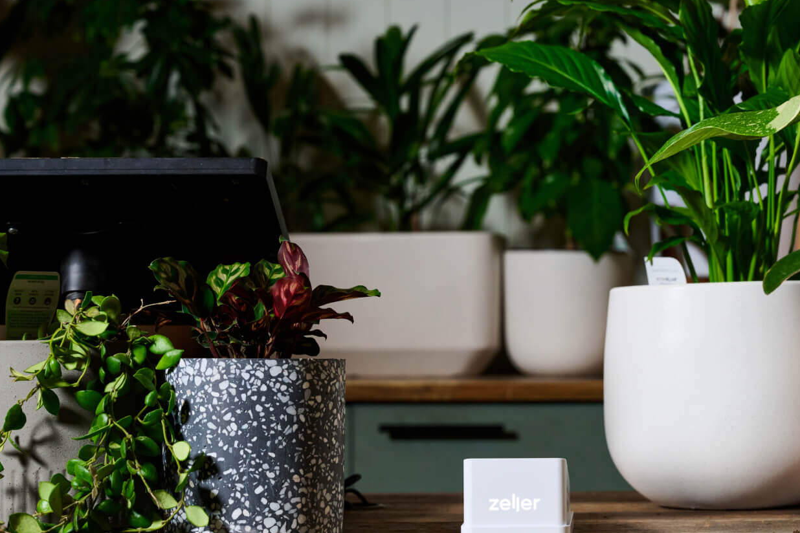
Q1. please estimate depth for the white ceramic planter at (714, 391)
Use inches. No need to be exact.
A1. 46 in or so.

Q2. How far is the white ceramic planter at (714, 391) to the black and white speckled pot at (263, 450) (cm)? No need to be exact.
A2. Approximately 40 cm.

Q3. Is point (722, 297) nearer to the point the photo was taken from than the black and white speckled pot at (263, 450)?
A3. No.

